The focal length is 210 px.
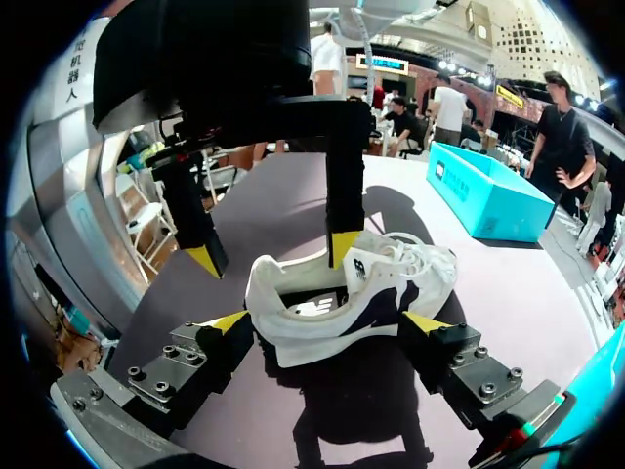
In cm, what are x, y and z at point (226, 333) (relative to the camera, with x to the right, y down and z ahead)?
(-4.2, 3.9, 7.4)

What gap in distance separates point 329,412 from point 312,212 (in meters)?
0.385

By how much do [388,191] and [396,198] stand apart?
4.4cm

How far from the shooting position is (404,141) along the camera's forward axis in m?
2.593

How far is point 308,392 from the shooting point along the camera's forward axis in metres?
0.174

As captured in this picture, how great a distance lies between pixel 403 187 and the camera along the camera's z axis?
589mm

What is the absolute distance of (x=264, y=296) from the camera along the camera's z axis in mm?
153

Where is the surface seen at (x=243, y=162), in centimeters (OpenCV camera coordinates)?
(-112.3, -106.0, 250.8)

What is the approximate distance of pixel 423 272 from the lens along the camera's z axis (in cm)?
20.8

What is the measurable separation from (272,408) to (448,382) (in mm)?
190

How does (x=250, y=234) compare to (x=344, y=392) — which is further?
(x=250, y=234)

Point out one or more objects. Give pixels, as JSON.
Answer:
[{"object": "shoe", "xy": [342, 303]}]

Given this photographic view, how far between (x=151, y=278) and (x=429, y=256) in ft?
5.815

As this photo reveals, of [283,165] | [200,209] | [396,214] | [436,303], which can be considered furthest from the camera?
[283,165]

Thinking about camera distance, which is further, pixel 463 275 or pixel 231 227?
pixel 231 227

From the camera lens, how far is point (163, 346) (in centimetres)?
18.7

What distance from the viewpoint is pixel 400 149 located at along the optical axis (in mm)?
2642

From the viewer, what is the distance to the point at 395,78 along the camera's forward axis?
4.626m
